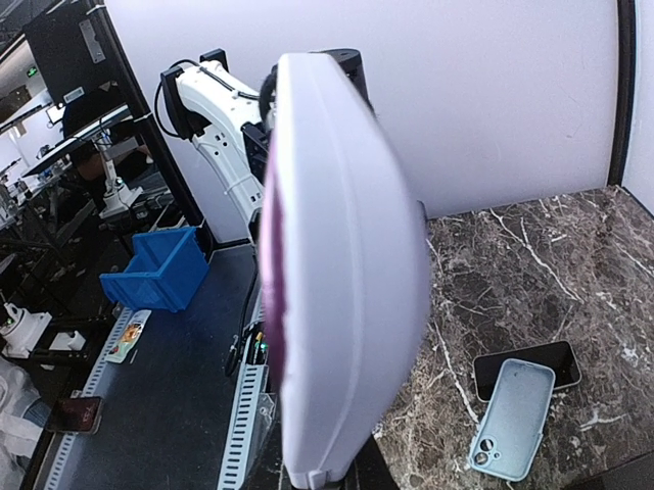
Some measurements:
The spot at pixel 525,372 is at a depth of 38 cm.
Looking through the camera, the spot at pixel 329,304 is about 5 cm away.
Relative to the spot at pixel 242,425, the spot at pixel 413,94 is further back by 14 cm.
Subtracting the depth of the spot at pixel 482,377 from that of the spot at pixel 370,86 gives 19 cm.
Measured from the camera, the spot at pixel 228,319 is 63 cm away.
